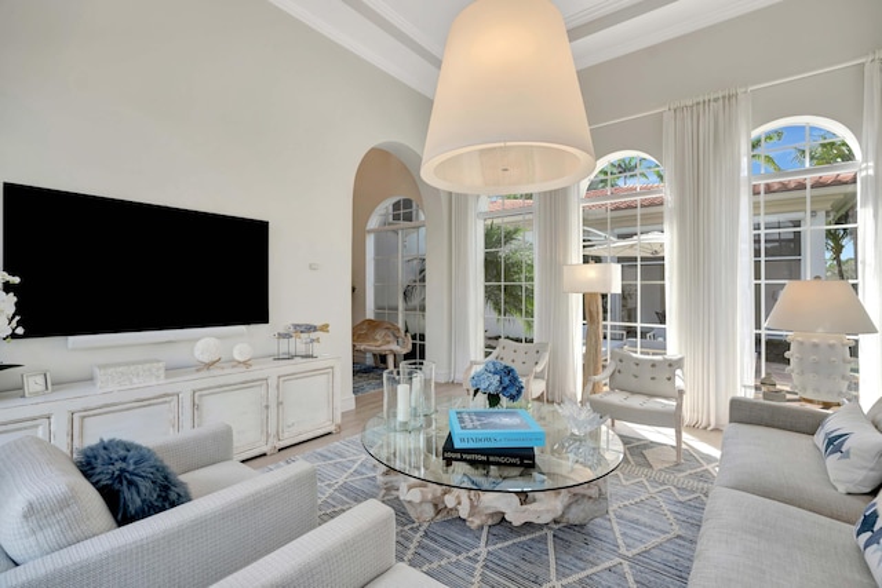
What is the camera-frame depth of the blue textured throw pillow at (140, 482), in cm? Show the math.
Edges: (102, 439), (155, 515)
Physical size parallel to the image plane: about 28.1 cm
Size in pixels = sqrt((155 - 102)^2 + (515 - 439)^2) = 93 px
Focal length: about 420 px
Depth = focal length * physical size / size in pixels = 420 * 28.1 / 93 = 126.9 cm
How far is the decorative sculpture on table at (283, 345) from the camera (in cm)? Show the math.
Edges: (284, 331), (284, 359)
Physical size parallel to the image plane: about 25.3 cm
Size in pixels = 359 - 331 = 28 px
Depth = focal length * physical size / size in pixels = 420 * 25.3 / 28 = 379.5 cm
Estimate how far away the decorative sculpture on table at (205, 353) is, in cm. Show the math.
Edges: (207, 337), (207, 369)
Physical size parallel to the image plane: about 23.8 cm
Size in pixels = 369 - 337 = 32 px
Depth = focal length * physical size / size in pixels = 420 * 23.8 / 32 = 312.4 cm
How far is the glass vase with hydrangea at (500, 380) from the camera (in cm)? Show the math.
Edges: (469, 383), (523, 383)
Physical size parallel to the image plane: about 30.7 cm
Size in pixels = 523 - 469 = 54 px
Depth = focal length * physical size / size in pixels = 420 * 30.7 / 54 = 238.8 cm
